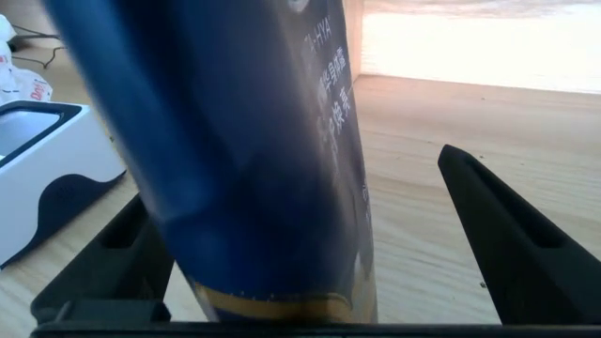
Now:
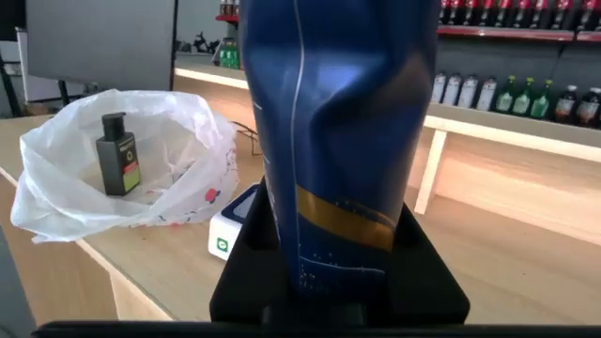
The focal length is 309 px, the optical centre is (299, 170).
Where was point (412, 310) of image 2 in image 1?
on the gripper
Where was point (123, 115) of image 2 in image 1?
out of view
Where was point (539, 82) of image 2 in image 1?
out of view
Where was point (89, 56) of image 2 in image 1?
out of view
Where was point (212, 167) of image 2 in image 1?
out of view
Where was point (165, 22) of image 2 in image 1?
out of view
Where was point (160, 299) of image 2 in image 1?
out of view
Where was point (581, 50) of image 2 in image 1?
out of view
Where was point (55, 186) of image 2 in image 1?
out of view
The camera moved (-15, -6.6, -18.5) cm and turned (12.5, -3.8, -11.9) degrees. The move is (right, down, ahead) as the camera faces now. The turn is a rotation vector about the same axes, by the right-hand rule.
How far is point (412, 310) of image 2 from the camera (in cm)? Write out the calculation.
Same point in image 1: it moves with the camera, so can't triangulate
Estimated depth ≈ 6.5 cm
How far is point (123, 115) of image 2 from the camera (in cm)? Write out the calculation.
Same point in image 1: out of view, so can't triangulate
Estimated depth ≈ 53.0 cm
